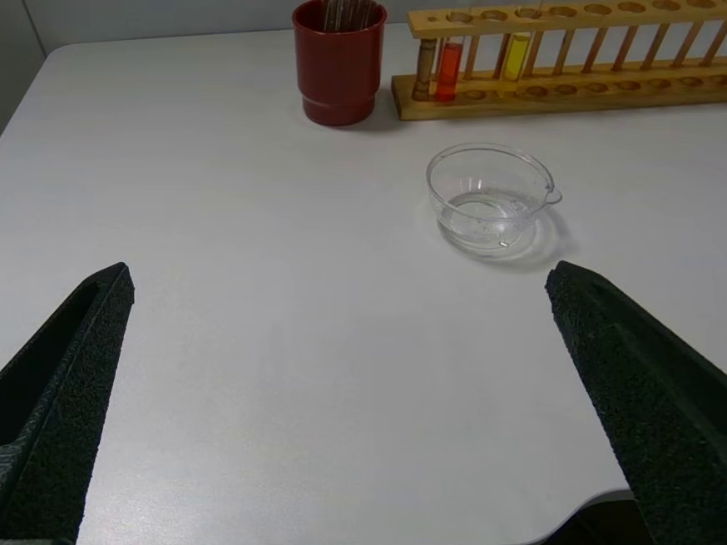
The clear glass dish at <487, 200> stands 1.9 cm high.
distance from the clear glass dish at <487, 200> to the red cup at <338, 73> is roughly 17.0 cm
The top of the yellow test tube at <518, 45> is 6.0 cm above the table.
